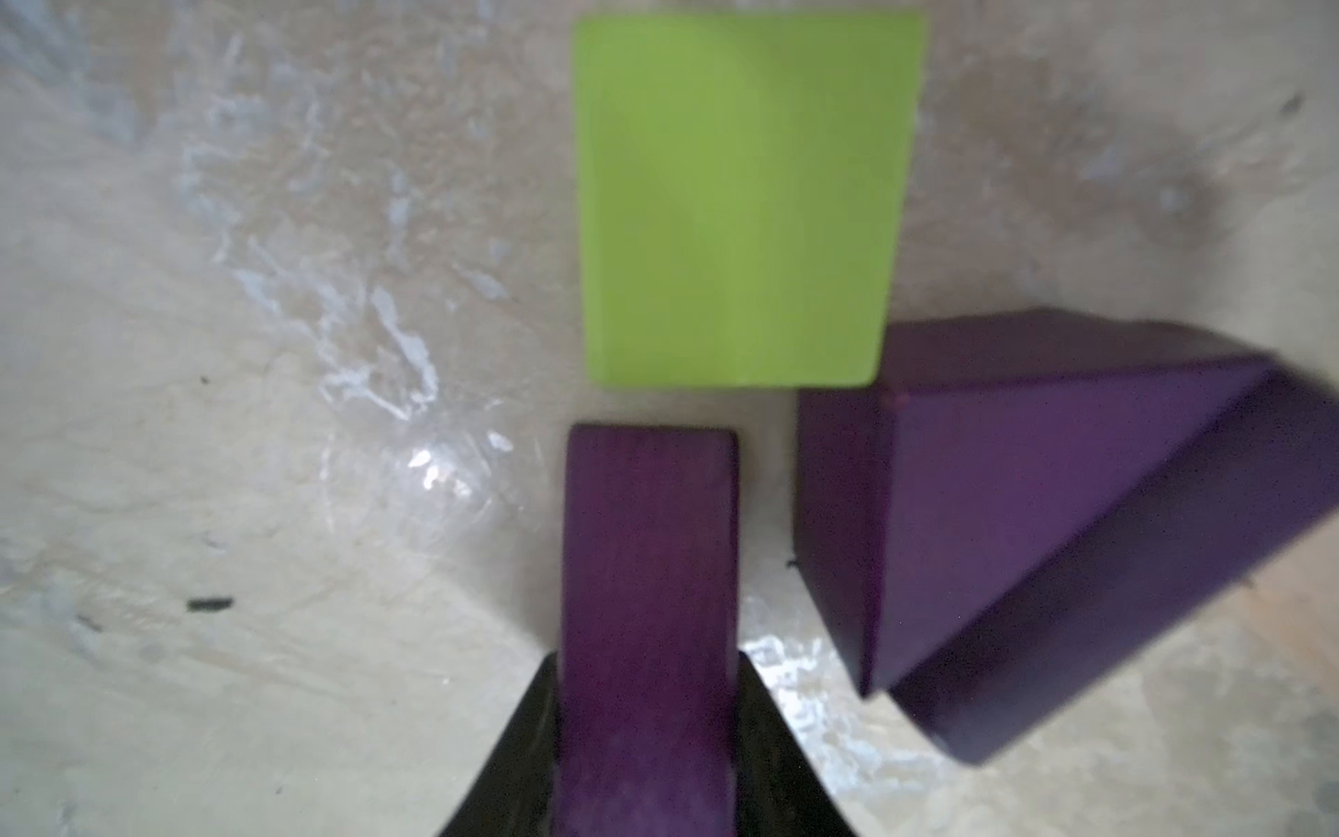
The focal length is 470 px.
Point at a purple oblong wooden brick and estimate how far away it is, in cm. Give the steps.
Location: (648, 652)
Edges: (560, 630), (735, 633)
Size in pixels = sqrt((735 - 560)^2 + (633 - 630)^2) = 175 px
True size ≈ 2.9 cm
Distance from the camera = focal length * true size / size in pixels = 470 * 2.9 / 175 = 7.8 cm
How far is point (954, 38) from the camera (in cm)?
6.3
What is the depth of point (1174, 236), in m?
0.072
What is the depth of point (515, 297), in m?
0.074
